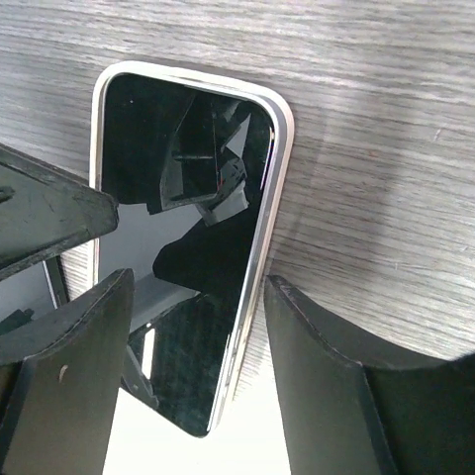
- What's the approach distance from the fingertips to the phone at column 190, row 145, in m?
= 0.026
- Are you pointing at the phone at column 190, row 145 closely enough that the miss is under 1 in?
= no
